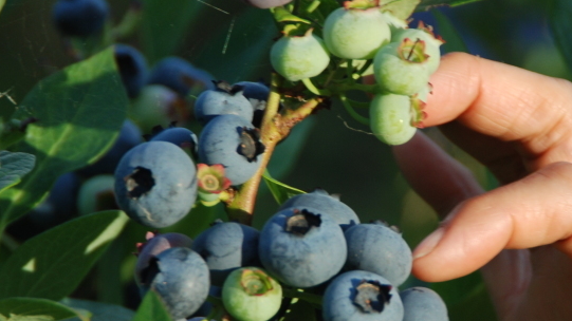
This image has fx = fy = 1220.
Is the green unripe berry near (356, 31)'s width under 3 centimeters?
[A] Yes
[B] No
A

